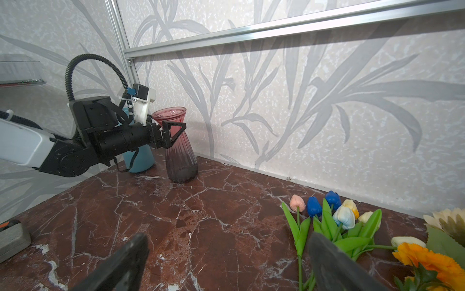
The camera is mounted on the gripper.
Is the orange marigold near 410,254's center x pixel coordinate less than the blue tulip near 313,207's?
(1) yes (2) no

(2)

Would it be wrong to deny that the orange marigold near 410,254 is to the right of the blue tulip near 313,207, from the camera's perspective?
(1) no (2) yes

(2)

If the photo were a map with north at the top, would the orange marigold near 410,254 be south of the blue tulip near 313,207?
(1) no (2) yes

(2)

